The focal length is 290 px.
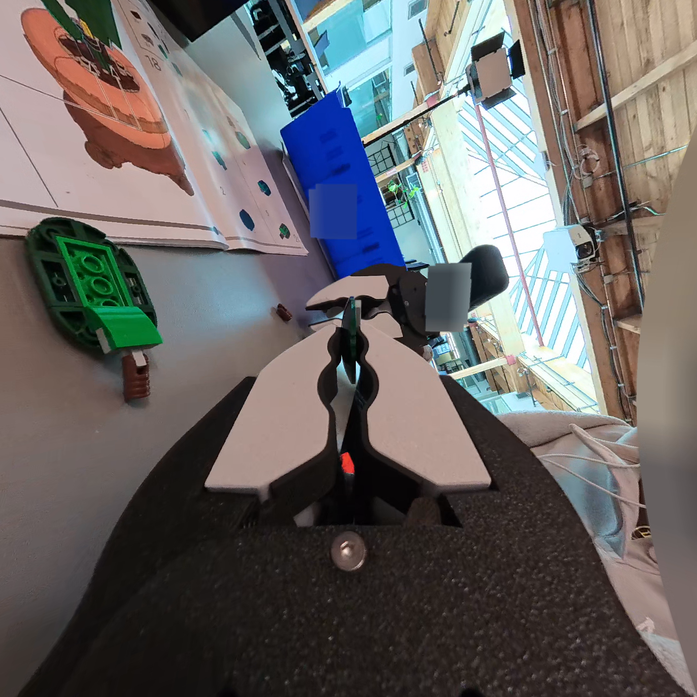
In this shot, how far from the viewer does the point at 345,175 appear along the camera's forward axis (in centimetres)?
42.2

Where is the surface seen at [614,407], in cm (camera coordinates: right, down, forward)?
(371.5, 82.4, 408.6)

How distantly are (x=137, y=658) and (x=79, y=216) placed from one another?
0.132 m

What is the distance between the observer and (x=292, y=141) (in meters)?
0.422

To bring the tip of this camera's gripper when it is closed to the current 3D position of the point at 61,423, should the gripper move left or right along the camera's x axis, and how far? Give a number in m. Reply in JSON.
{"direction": "left", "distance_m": 0.080}

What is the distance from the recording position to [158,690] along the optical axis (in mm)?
37

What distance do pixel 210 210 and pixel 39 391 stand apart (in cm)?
15.3

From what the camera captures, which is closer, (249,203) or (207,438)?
(207,438)

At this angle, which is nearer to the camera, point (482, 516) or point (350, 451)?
point (482, 516)

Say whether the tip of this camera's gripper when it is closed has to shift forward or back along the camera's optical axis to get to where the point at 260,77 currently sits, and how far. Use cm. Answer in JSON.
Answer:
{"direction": "forward", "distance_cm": 36.0}

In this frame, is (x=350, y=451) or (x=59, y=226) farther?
(x=350, y=451)

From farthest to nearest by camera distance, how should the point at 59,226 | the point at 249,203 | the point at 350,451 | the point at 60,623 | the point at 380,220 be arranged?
the point at 380,220 → the point at 350,451 → the point at 249,203 → the point at 59,226 → the point at 60,623

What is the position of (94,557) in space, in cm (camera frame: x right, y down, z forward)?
(-6.7, 5.5, 7.7)

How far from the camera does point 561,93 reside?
3.207 metres

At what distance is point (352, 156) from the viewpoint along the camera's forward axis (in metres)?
0.414

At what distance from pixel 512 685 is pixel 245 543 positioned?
4.2cm

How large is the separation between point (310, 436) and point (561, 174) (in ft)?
15.414

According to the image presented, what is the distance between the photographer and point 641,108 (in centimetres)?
278.6

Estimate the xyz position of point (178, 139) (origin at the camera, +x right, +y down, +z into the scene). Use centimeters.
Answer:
(-10.7, -13.1, 18.4)

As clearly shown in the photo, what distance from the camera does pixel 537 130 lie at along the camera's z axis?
3416 millimetres

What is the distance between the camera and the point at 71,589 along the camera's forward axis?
0.071m

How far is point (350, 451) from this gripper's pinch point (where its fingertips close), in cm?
26.5

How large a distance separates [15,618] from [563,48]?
16.656 feet

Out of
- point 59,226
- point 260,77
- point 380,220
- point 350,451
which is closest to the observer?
point 59,226

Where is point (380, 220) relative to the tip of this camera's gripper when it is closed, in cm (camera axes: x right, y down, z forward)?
(4.6, -17.9, 28.5)

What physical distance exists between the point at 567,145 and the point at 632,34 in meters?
0.864

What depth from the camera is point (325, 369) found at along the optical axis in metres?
0.099
